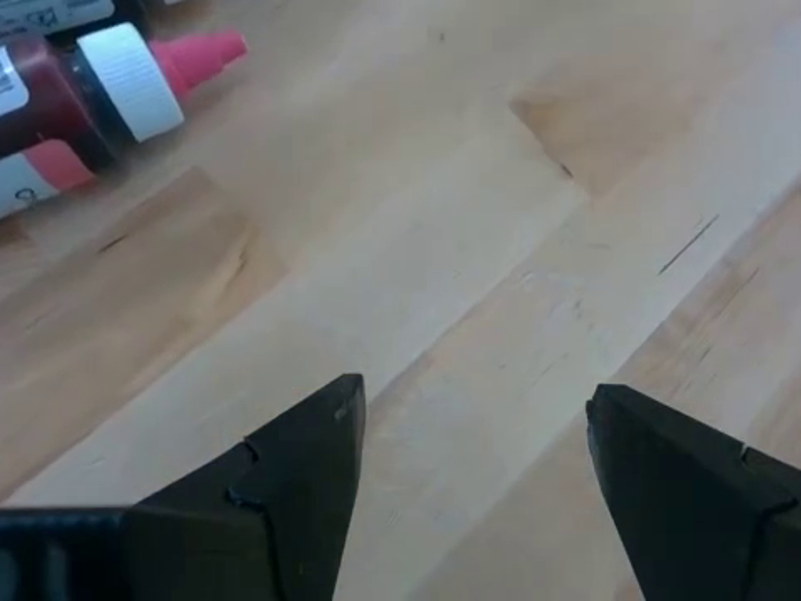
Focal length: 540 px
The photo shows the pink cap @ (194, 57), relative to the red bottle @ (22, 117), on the right.
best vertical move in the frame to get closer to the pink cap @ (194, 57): up
